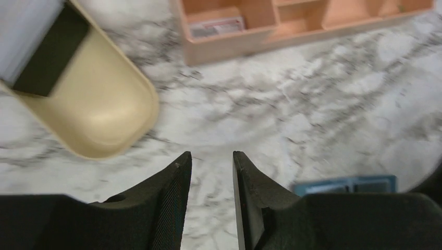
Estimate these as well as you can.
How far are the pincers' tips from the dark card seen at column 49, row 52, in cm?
About 18.9 centimetres.
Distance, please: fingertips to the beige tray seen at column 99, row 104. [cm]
About 17.4 centimetres.
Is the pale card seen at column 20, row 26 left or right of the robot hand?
Left.
